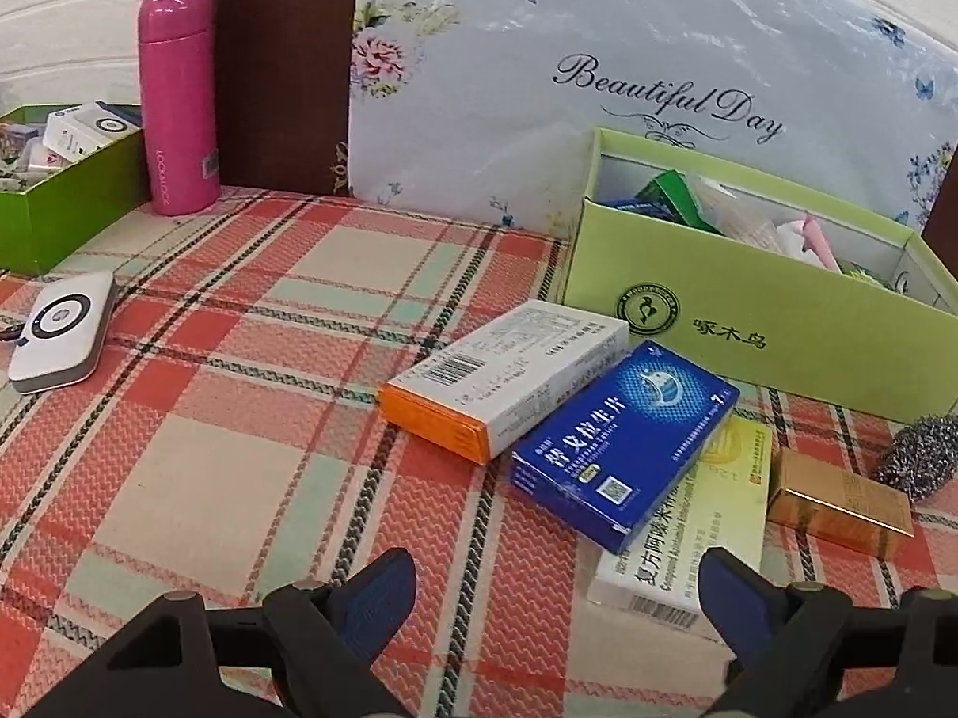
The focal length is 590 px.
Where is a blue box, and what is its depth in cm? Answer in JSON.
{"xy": [609, 454], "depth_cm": 23.6}
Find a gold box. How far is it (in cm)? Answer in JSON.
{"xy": [815, 498], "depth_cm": 25.7}
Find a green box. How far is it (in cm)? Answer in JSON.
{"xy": [754, 315], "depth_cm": 31.4}
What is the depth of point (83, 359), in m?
0.236
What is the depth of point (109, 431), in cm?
22.6
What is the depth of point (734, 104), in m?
0.375
